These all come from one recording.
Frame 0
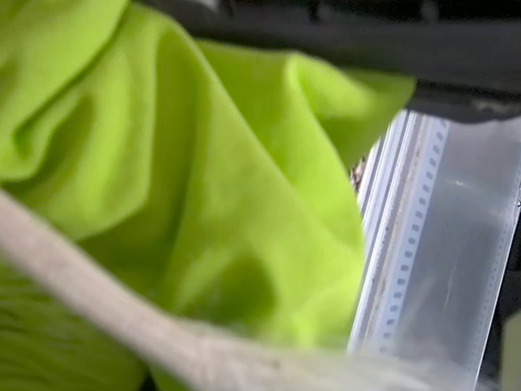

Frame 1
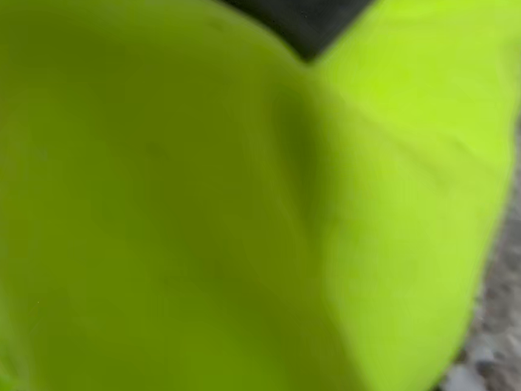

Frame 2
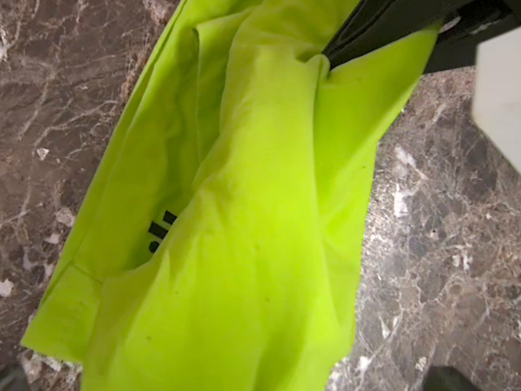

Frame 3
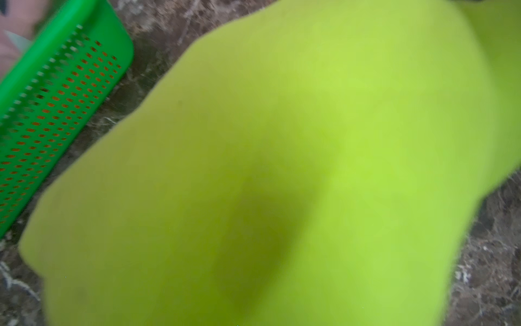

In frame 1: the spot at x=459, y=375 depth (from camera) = 10.6 cm
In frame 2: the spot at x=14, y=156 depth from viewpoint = 21.9 cm
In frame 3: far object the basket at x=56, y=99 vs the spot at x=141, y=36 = the spot at x=141, y=36
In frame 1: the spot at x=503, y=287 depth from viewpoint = 9.9 cm
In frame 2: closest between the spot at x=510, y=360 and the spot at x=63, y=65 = the spot at x=63, y=65
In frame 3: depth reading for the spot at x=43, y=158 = 20.4 cm
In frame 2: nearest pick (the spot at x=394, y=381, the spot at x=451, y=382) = the spot at x=451, y=382
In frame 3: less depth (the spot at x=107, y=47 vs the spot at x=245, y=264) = the spot at x=245, y=264
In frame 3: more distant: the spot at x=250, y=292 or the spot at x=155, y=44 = the spot at x=155, y=44
